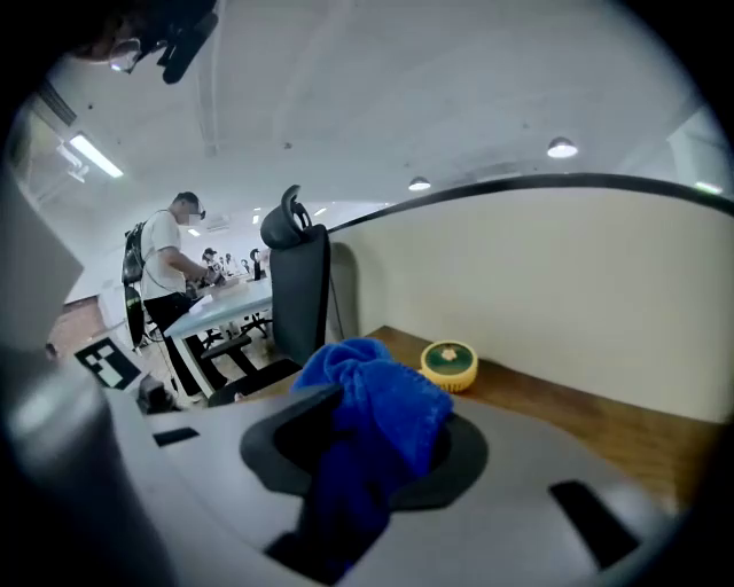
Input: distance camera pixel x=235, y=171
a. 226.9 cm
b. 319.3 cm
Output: a
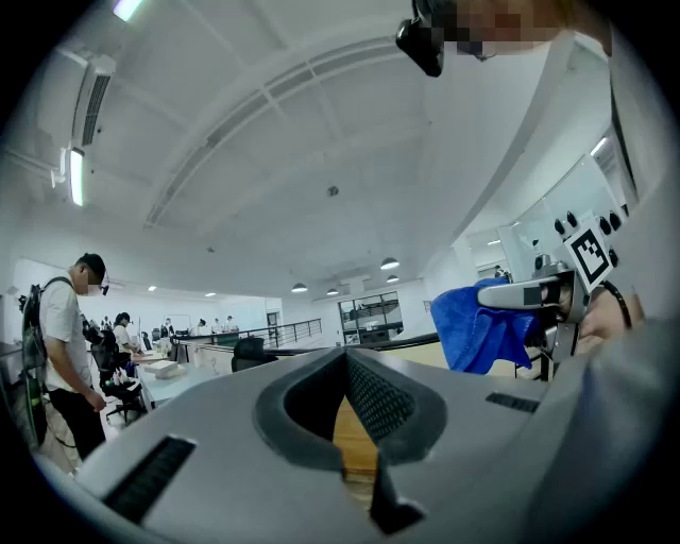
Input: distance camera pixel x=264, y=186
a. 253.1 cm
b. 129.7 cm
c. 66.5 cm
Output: a
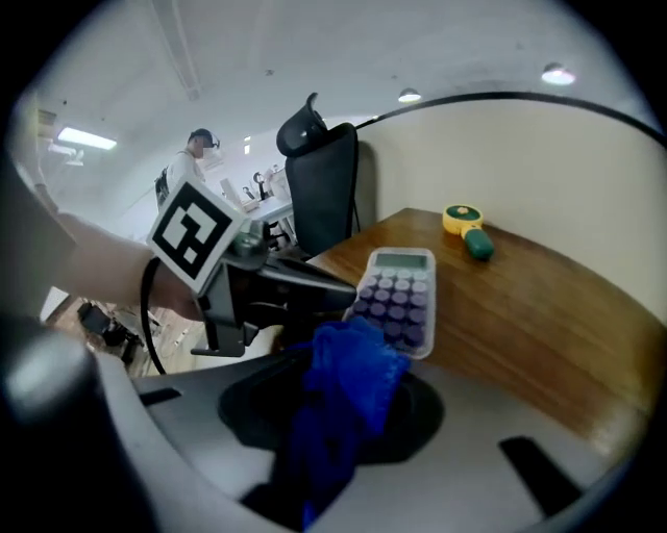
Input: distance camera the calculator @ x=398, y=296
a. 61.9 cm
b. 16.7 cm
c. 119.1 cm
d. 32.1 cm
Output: b
